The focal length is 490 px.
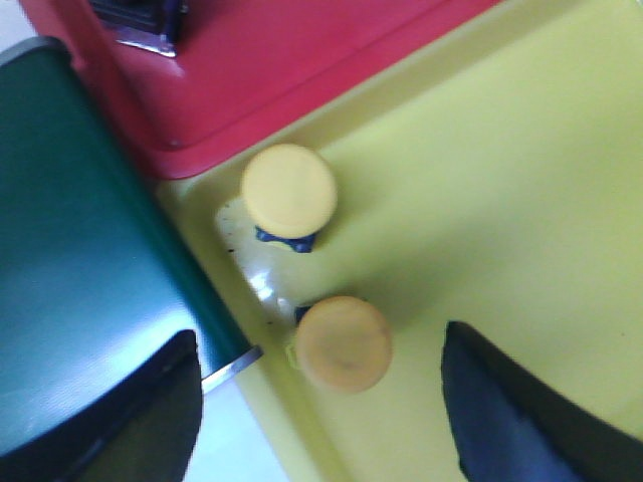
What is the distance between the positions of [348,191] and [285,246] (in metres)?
0.05

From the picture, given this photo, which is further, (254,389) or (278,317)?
(278,317)

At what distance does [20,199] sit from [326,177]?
0.12 m

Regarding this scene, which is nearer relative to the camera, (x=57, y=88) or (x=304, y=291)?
(x=57, y=88)

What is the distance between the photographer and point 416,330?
268mm

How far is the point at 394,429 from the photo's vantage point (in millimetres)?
263

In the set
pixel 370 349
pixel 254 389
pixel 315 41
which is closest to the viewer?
pixel 370 349

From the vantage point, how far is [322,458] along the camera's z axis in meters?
0.24

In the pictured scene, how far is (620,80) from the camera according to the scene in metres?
0.29

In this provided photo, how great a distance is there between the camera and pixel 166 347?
0.10 m

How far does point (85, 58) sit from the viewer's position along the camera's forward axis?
0.815 feet

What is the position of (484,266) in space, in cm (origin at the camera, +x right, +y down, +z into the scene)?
(9.2, 2.1, 27.3)

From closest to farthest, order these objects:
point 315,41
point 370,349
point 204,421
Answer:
point 370,349, point 204,421, point 315,41

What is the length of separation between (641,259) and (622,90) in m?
0.10

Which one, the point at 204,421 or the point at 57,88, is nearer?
the point at 57,88

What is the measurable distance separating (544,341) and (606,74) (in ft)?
0.52

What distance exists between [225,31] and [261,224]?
0.468ft

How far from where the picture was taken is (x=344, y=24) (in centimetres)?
28.4

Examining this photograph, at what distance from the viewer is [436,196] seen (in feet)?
0.91

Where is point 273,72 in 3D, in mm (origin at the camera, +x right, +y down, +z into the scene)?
(-25, -88, 280)

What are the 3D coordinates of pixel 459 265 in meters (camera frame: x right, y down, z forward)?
(0.078, 0.020, 0.273)

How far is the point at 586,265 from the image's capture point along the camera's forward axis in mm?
276

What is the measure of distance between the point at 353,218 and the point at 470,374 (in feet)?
0.59
